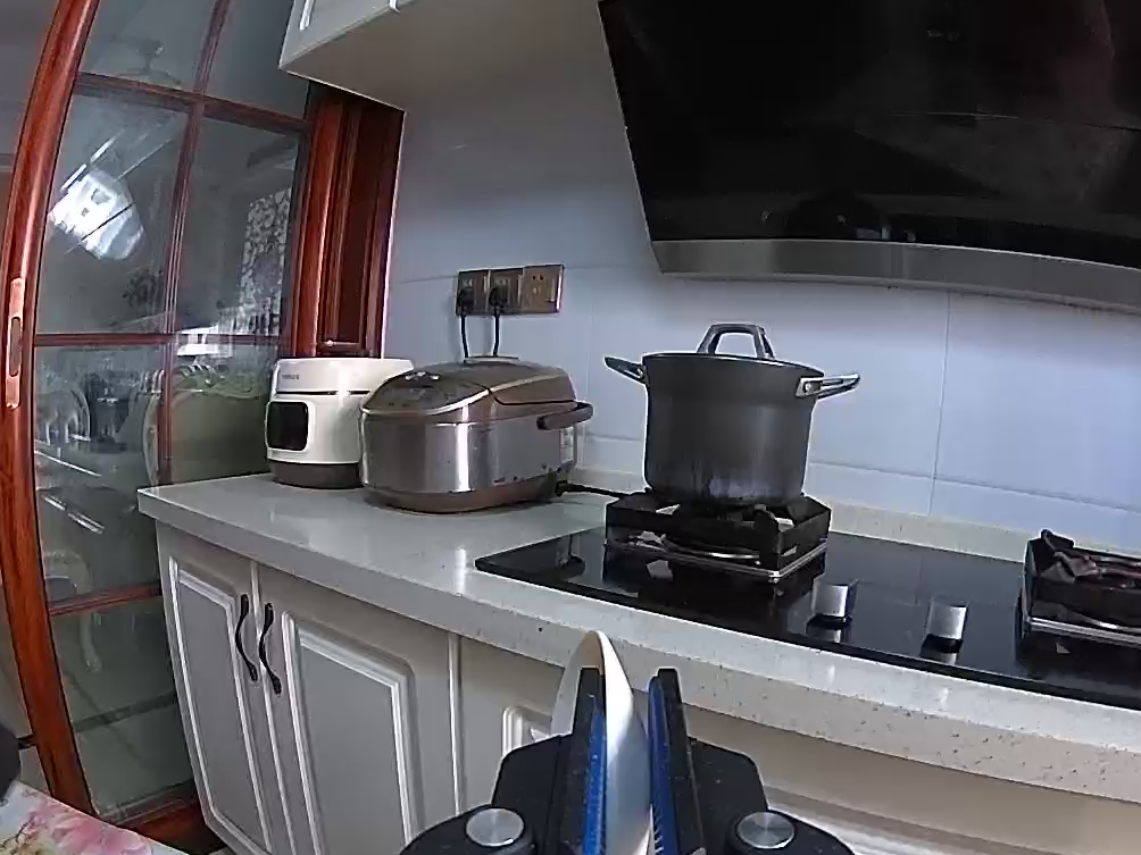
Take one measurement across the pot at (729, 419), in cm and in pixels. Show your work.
Actual size: about 25.2 cm
Opposite edges: (646, 446), (858, 380)
Apparent size = sqrt((858 - 646)^2 + (446 - 380)^2) = 222 px
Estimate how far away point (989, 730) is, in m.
0.398
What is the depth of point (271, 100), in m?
1.200
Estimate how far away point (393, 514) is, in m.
0.936
